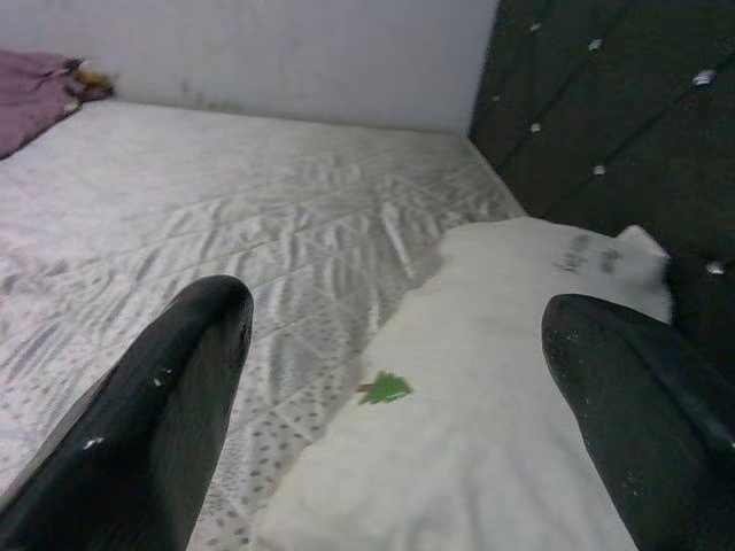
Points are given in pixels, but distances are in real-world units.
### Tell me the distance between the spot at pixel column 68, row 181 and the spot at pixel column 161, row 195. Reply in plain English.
From the spot at pixel column 68, row 181 to the spot at pixel column 161, row 195 it is 181 mm.

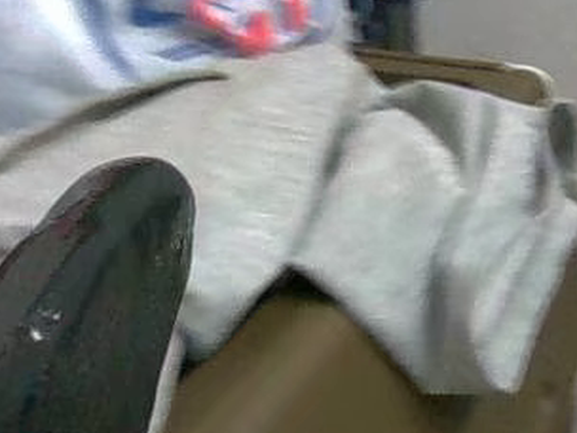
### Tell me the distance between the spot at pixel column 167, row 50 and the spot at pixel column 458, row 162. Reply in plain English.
From the spot at pixel column 167, row 50 to the spot at pixel column 458, row 162 it is 146 mm.

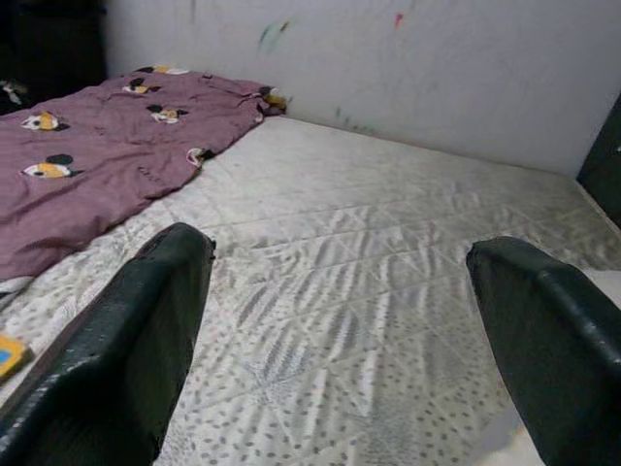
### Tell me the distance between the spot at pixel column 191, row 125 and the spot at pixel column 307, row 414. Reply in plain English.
From the spot at pixel column 191, row 125 to the spot at pixel column 307, row 414 it is 958 mm.

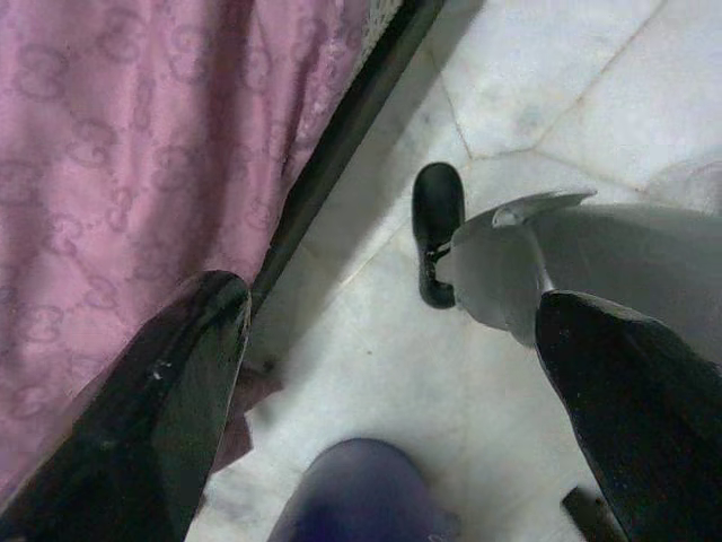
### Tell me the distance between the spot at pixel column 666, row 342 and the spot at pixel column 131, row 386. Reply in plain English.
From the spot at pixel column 666, row 342 to the spot at pixel column 131, row 386 it is 79 mm.

